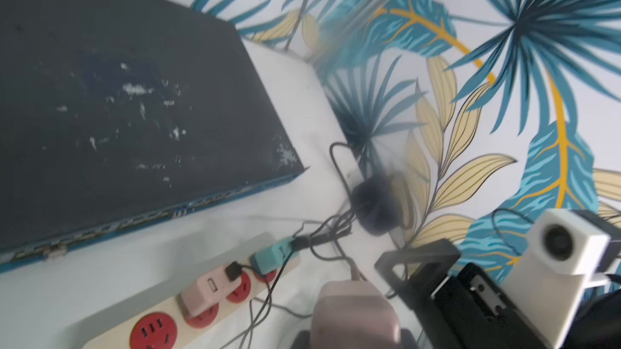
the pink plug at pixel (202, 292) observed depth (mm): 254
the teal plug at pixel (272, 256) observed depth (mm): 331
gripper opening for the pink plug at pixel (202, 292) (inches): 1.1
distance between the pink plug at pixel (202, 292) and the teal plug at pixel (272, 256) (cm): 8.8
